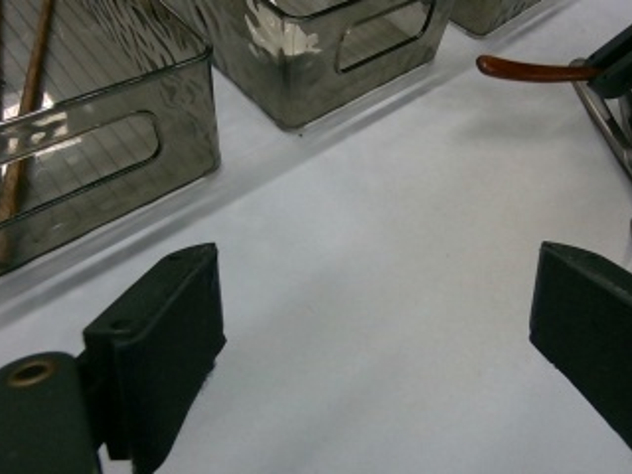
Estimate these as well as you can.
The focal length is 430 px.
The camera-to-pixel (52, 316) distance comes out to 0.199m.
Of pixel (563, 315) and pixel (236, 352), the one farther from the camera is pixel (236, 352).
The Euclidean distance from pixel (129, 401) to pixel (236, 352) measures 0.135m.
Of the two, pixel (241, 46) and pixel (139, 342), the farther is pixel (241, 46).
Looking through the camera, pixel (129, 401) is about 0.066m away.
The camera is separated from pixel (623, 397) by 0.071m.
